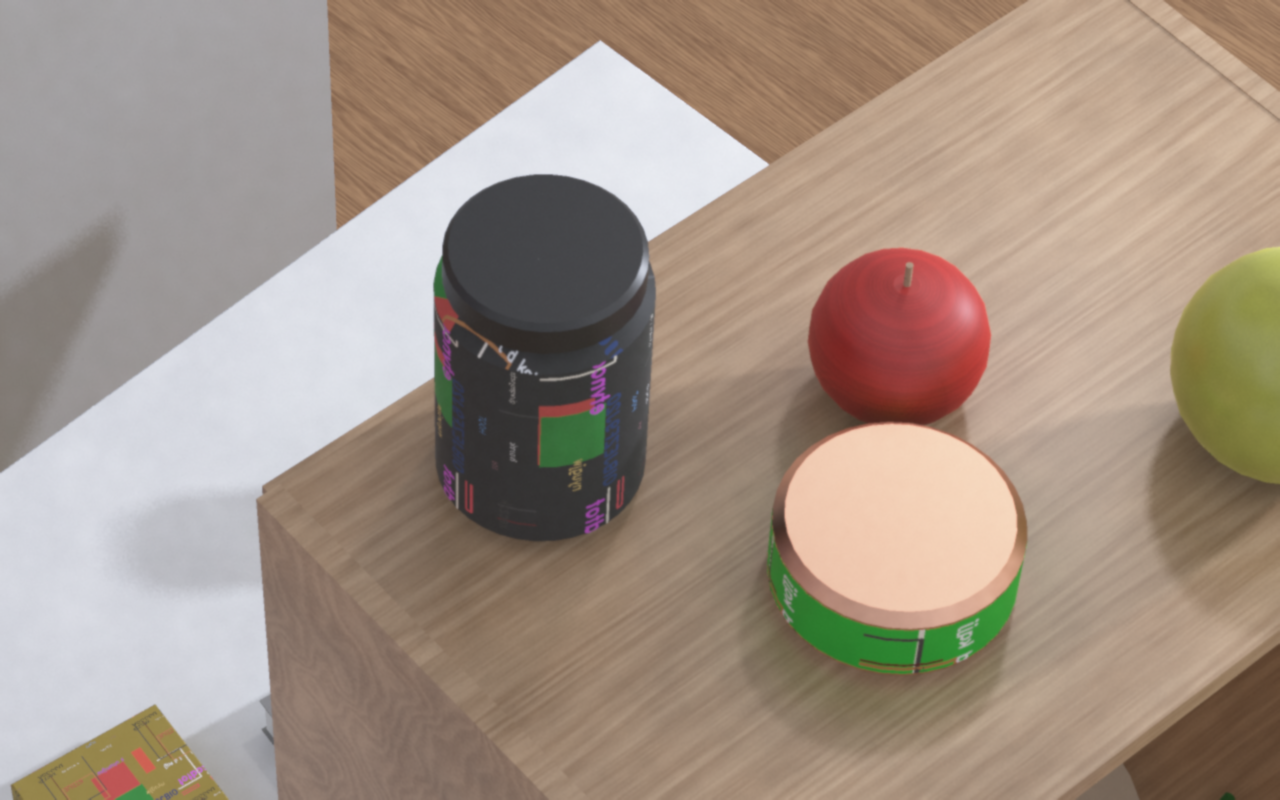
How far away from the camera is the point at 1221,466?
4.299 ft

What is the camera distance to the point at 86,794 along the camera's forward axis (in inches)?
69.91

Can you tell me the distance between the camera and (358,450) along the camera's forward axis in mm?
1301

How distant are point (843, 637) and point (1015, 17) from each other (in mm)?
312

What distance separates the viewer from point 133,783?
178.0 cm

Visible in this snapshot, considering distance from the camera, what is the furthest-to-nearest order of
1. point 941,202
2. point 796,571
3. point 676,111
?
1. point 676,111
2. point 941,202
3. point 796,571

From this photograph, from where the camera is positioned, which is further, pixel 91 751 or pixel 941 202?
pixel 91 751

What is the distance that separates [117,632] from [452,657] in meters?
0.643

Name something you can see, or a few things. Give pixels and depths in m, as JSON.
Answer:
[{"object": "jar", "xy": [542, 357], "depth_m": 1.201}]

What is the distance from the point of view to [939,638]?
48.53 inches

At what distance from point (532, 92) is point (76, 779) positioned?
0.513 m

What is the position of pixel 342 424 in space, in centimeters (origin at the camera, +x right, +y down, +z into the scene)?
(-15.3, 1.3, 194.6)

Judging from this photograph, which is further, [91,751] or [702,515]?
[91,751]

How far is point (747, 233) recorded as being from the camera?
1369 millimetres

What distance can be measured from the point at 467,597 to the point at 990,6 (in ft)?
7.162

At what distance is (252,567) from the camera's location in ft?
6.196

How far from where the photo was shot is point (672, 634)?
125.8 cm

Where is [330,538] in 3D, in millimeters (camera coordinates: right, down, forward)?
(-105, 47, 1277)
